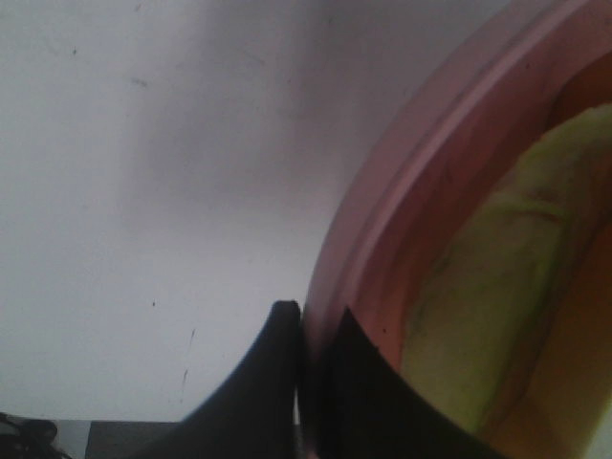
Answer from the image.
Which has more distance from the camera: the point at x=333, y=209 or the point at x=178, y=92?
That would be the point at x=333, y=209.
At what distance from the camera does the point at x=144, y=245 appear?
Approximately 0.199 m.
How far into the scene is the point at x=94, y=90, counting from the camera?
The point at x=94, y=90 sits about 0.172 m away.
Camera-to-point at x=164, y=208 range?
0.195 m from the camera.
Checking: how far is the point at x=256, y=397 from my camera right now?
About 0.075 m.
Let me check the distance from the point at x=178, y=92 to the point at x=248, y=131.
That's roughly 0.030 m.
Calculate the distance from the point at x=144, y=245 to the point at x=164, y=208.
~0.018 m
So how far away from us is the point at x=248, y=131 in this picture?
Maybe 0.192 m.
